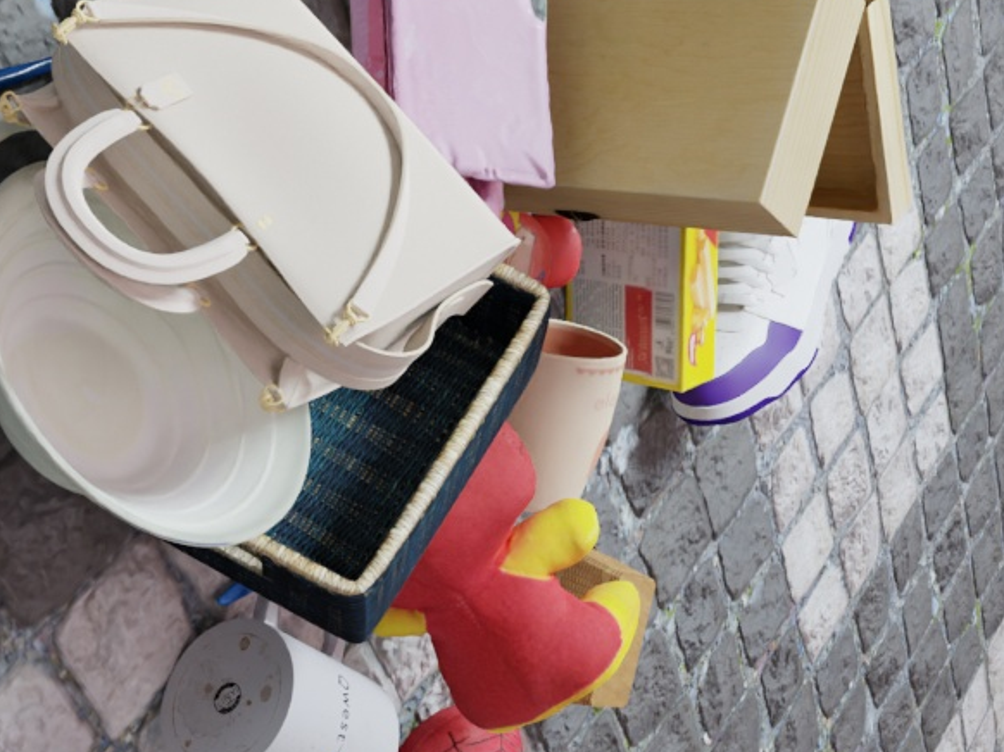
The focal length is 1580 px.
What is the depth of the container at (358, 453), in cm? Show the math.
Edge pixels: (504, 265), (287, 612)
Physical size ≈ 19.6 cm
Apparent size = √((504 − 287)² + (612 − 265)²) = 409 px
Depth = focal length × physical size / apparent size = 1580 × 19.6 / 409 = 75.7 cm
